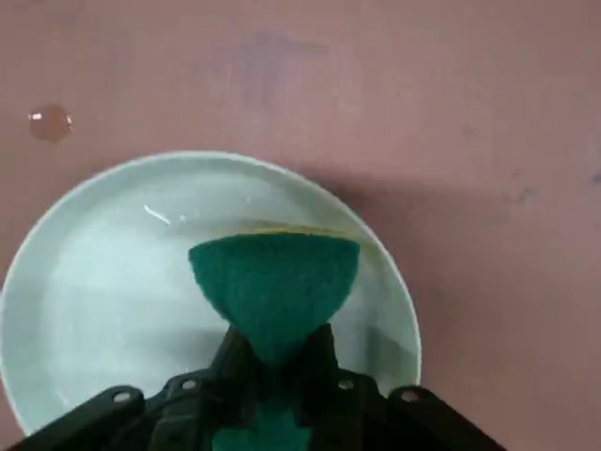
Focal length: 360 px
<question>What's the camera's distance to the plate at (x=95, y=255) in cm?</question>
<answer>16.4 centimeters</answer>
<question>Quick one: depth of the spot at pixel (x=542, y=225) in cm?</question>
<answer>16.1 centimeters</answer>
<question>distance camera the sponge at (x=274, y=283)
[cm]</question>
<answer>13.0 centimeters</answer>
<question>Let me know the depth of the spot at pixel (x=53, y=151). [cm]</question>
<answer>16.0 centimeters</answer>
<question>How far from the camera would you say the spot at pixel (x=323, y=220) is in cm?</question>
<answer>15.3 centimeters</answer>
<question>How far do you reckon the sponge at (x=274, y=283) is from the plate at (x=95, y=255) in cm?</question>
<answer>9.1 centimeters</answer>
<question>i need the depth for the spot at pixel (x=294, y=434)
[cm]</question>
<answer>12.2 centimeters</answer>
<question>Does the spot at pixel (x=236, y=358) fall at a range of less than 28 centimeters from the camera?</question>
<answer>Yes</answer>
